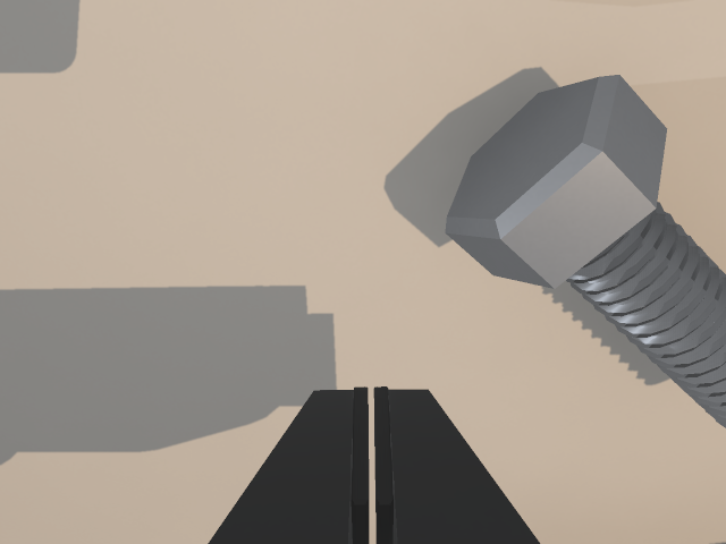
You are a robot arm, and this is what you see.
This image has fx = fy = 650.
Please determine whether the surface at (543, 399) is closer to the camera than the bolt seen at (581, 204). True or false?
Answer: False
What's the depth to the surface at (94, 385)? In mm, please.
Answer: That's 148 mm.
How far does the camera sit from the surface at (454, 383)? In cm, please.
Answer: Roughly 14.6 cm.
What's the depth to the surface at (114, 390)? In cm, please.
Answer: Roughly 14.8 cm.
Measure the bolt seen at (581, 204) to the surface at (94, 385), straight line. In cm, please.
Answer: 11.4 cm or so.
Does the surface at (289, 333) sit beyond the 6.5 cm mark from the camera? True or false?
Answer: True
